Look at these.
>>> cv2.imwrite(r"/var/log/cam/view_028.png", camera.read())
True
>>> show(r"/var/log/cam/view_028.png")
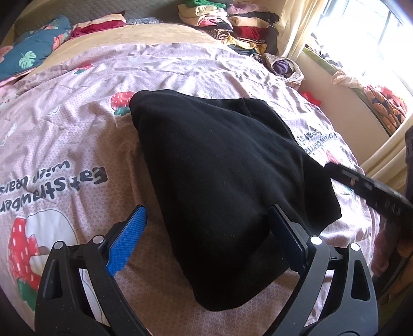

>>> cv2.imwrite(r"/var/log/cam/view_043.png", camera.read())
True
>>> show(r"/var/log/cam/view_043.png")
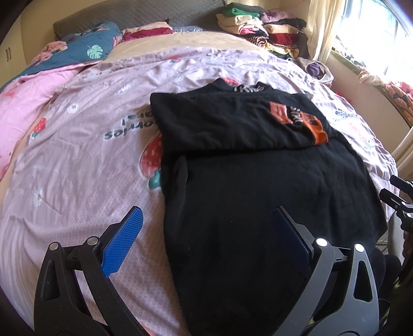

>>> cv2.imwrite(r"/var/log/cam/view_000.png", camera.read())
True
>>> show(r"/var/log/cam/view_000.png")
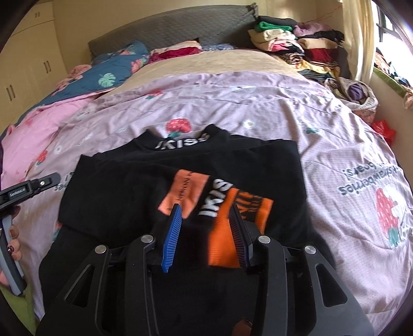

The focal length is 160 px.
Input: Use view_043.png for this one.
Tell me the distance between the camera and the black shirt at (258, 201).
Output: About 177 mm
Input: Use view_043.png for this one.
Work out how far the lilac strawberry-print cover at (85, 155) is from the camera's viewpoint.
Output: About 211 mm
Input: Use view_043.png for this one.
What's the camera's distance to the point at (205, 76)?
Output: About 401 mm
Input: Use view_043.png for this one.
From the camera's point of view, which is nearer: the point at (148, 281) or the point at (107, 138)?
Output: The point at (148, 281)
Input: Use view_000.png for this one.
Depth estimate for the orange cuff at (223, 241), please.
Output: About 146 mm
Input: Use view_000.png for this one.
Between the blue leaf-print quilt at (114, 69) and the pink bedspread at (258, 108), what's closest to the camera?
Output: The pink bedspread
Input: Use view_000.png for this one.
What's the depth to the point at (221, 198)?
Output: About 178 mm
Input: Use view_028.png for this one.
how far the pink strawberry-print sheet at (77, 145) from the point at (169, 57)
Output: About 375 mm
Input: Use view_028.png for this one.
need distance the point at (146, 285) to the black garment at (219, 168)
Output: About 121 mm
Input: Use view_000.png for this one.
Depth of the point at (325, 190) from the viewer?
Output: About 182 mm
